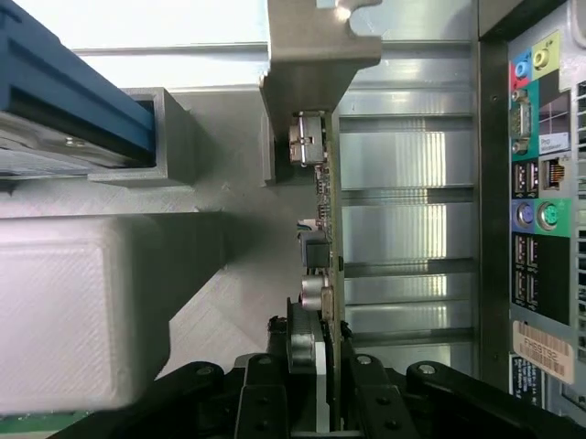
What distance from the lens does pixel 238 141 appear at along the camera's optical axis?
189 mm

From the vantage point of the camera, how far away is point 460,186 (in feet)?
0.65

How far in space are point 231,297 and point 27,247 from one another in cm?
14.8

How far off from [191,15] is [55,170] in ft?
0.35

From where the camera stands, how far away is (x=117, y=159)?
137 mm

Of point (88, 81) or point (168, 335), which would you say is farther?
point (88, 81)

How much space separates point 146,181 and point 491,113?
171mm

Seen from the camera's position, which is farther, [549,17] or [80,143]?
[549,17]

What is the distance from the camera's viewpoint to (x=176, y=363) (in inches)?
7.61

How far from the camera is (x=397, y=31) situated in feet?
0.64

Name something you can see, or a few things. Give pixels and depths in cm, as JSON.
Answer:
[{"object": "gpu", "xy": [316, 248], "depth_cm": 12.2}]

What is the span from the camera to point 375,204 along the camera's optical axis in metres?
0.20

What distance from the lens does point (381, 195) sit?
19.9cm

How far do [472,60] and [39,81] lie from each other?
19.6 centimetres

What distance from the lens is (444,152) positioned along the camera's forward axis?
0.650 feet

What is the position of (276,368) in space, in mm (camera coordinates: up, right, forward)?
(-41, -5, 101)

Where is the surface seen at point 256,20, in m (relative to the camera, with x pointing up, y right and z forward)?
(0.109, -0.019, 0.192)

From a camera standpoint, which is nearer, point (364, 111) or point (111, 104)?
point (111, 104)
